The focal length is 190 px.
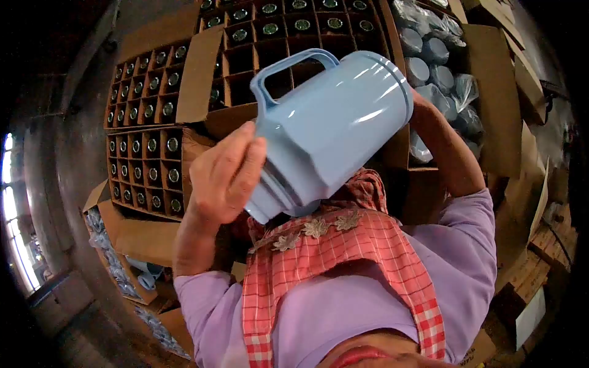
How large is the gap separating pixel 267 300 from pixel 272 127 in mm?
197

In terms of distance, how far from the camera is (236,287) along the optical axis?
24.0cm

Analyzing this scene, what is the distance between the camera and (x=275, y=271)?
224mm

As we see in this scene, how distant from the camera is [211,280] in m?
0.254

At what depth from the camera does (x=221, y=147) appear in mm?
166

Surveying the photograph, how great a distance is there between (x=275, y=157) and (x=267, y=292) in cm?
16.5

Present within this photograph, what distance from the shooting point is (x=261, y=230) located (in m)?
0.430

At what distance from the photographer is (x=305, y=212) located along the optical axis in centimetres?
36.8

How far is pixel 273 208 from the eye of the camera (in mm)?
198

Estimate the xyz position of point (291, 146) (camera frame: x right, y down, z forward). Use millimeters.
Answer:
(0, -35, 168)

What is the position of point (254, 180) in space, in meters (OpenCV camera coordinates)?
(-0.033, -0.004, 0.168)

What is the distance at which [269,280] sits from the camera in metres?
0.227

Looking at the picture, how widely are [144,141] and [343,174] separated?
0.791 metres

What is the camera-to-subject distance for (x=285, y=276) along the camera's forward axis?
0.214 metres

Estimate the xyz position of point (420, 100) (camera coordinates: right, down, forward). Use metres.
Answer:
(0.189, -0.124, 0.211)
